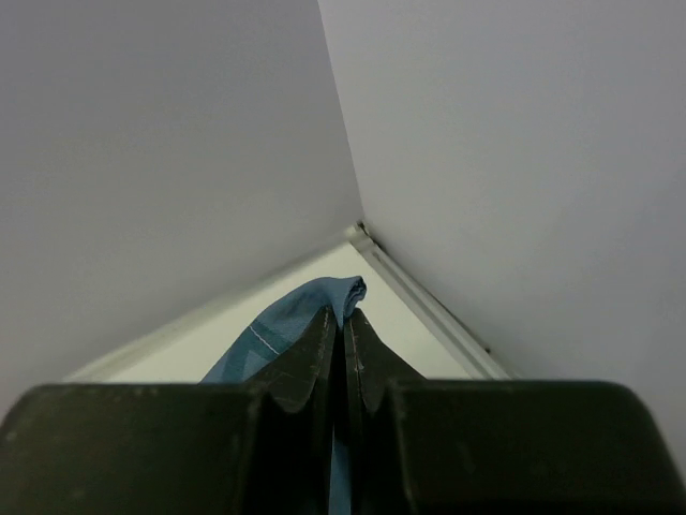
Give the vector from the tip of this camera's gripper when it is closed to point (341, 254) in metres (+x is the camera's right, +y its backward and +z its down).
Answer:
(0.004, -0.623, -0.023)

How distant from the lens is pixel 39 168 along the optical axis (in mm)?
496

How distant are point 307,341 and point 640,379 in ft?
1.35

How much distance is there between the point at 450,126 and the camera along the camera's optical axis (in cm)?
44.4

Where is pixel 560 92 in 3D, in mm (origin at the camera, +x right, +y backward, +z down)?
(163, -309, -121)

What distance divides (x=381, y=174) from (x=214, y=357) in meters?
0.39

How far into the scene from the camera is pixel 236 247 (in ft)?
2.35

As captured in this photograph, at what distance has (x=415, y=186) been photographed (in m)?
0.58

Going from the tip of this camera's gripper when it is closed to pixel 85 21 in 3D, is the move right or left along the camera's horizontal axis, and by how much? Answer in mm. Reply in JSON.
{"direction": "left", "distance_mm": 266}

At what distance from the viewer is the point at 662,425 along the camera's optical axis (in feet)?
0.10

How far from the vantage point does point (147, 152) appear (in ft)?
1.80

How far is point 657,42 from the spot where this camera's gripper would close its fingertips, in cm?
24.8

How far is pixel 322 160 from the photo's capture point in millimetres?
695

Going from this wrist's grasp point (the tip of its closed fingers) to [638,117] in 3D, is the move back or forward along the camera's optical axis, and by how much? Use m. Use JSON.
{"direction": "forward", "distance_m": 0.120}

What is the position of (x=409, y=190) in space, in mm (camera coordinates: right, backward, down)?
(100, -598, -93)

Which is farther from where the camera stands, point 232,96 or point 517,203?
point 232,96

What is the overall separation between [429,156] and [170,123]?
0.33 metres

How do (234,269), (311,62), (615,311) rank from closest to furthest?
1. (615,311)
2. (311,62)
3. (234,269)

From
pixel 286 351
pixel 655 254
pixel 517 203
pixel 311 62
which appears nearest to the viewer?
pixel 286 351

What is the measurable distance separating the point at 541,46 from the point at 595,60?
4.3 cm

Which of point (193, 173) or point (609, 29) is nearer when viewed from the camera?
point (609, 29)

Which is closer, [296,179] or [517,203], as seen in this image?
[517,203]

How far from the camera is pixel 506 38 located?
1.071ft

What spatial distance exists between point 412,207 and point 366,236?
198mm

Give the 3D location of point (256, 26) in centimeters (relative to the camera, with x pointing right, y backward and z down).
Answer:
(-10.3, -52.3, -28.6)

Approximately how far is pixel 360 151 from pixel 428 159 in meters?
0.18

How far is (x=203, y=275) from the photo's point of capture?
28.26 inches
